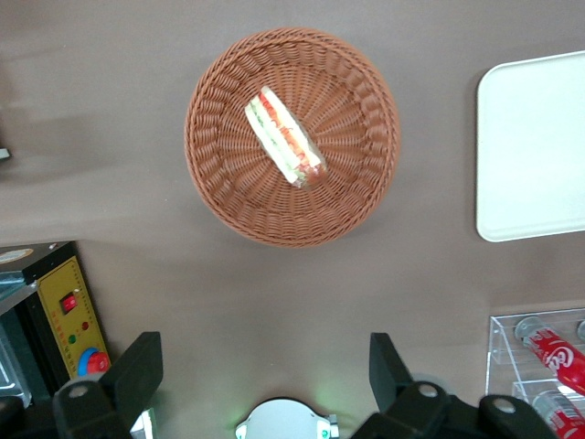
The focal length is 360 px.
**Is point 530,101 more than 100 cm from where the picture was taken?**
No

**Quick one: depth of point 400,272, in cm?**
59.5 cm

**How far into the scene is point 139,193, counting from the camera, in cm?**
56.2 cm

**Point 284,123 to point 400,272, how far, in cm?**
32.0 cm

